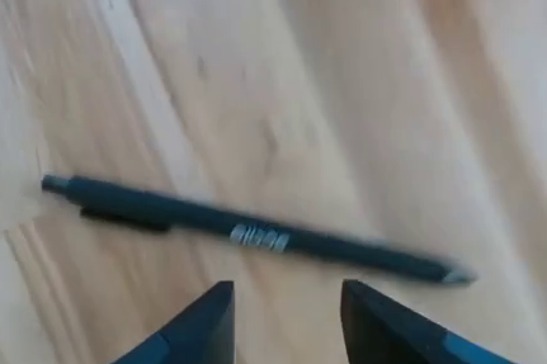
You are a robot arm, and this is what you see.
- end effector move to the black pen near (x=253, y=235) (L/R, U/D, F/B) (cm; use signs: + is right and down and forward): (-1.1, -0.3, 3.5)
